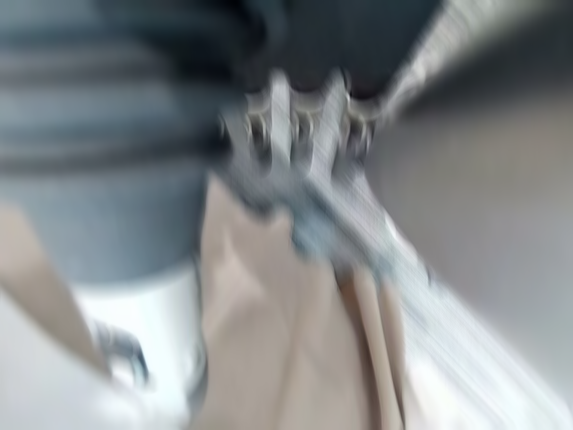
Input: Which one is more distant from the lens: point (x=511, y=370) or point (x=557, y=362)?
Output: point (x=511, y=370)
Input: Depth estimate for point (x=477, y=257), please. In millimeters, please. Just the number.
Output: 93
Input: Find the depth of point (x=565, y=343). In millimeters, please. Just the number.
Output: 71
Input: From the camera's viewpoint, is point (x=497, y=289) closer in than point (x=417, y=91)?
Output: yes
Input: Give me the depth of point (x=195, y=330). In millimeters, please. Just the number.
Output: 68
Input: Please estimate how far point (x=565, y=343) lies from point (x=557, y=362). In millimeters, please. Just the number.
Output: 8
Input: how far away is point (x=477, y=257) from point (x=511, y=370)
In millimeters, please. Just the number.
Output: 883
